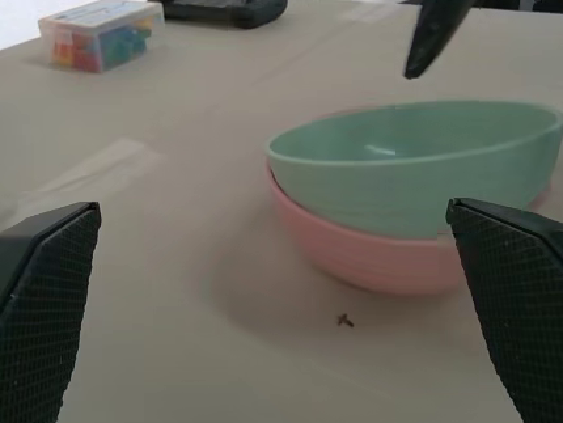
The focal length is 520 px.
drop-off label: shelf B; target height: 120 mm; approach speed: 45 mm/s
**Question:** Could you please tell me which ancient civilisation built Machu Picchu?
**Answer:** Machu Picchu was built by the Inca civilisation.

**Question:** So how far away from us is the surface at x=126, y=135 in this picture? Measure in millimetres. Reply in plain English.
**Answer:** Its depth is about 446 millimetres.

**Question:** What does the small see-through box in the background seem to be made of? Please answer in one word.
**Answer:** Plastic

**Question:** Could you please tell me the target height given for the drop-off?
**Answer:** 120 mm

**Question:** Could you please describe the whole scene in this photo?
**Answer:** A green bowl rests at a tilt inside a pink bowl on a pale tabletop, with dark gripper fingers at the left and right edges. In the background there is a clear box of colourful items and a dark object, and another dark shape reaches in from the top.

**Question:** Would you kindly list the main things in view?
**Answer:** Green bowl, pink bowl, clear box of colourful items, dark gripper fingers, tabletop

